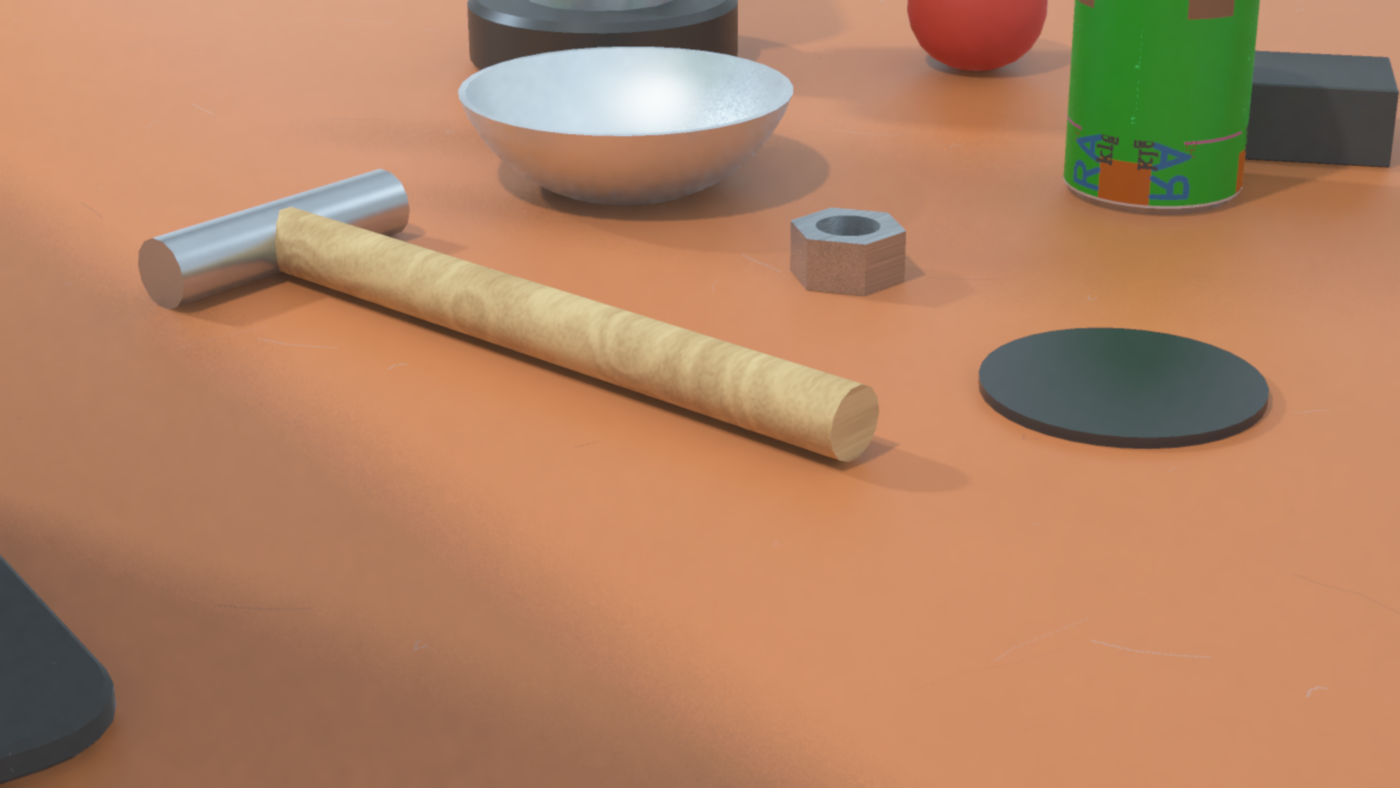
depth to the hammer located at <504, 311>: 767 mm
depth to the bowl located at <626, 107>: 1004 mm
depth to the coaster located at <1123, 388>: 742 mm
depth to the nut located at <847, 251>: 828 mm
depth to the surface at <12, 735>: 533 mm
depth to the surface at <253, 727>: 555 mm
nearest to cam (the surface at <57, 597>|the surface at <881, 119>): the surface at <57, 597>
